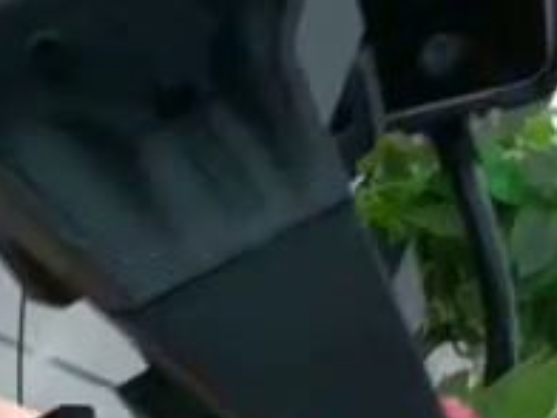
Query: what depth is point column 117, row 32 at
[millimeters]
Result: around 116 millimeters
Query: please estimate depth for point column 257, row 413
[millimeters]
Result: around 96 millimeters
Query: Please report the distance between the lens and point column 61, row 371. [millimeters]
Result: around 3098 millimeters
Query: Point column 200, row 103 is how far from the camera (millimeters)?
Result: around 117 millimeters
